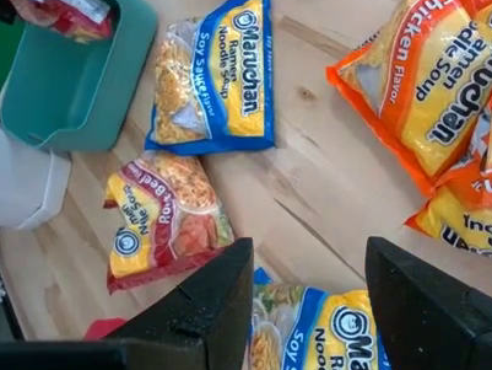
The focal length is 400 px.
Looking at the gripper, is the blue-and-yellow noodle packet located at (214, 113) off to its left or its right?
From what I can see, left.
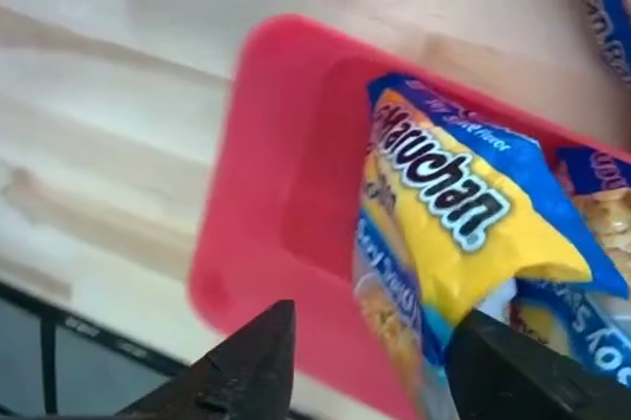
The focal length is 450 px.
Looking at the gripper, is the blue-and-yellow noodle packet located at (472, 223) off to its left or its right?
From what I can see, right.
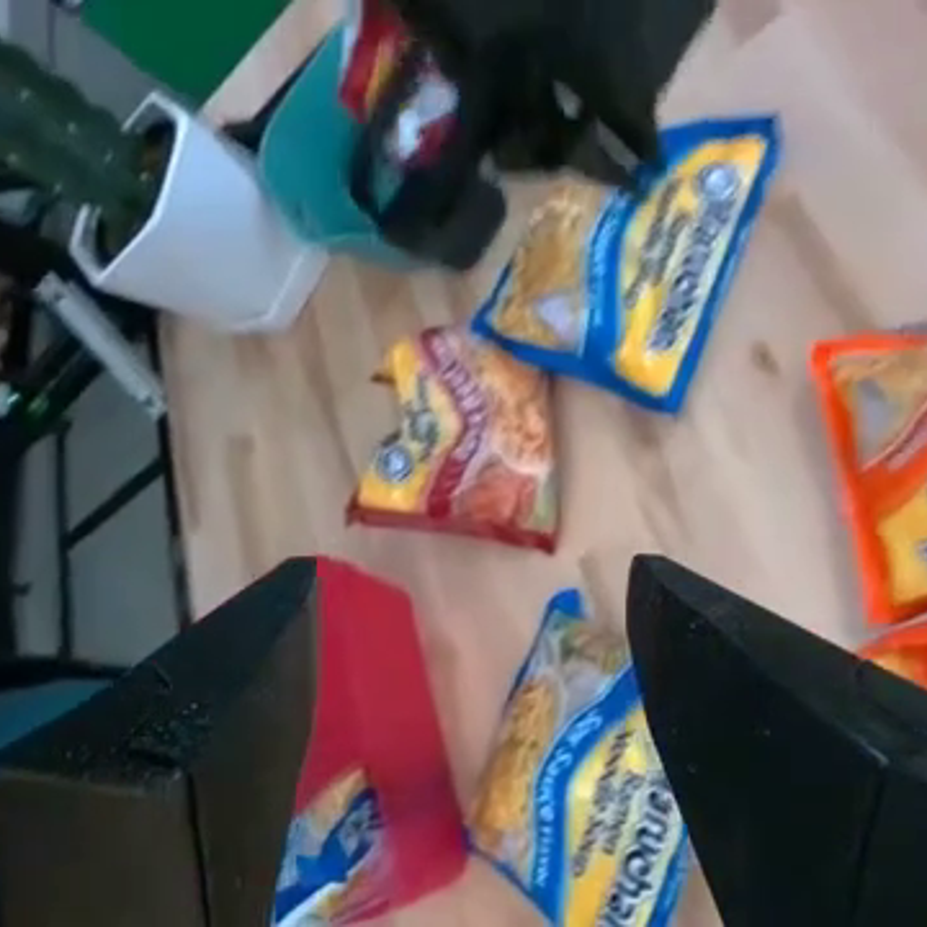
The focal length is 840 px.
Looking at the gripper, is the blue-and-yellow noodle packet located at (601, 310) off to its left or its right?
From what I can see, right.
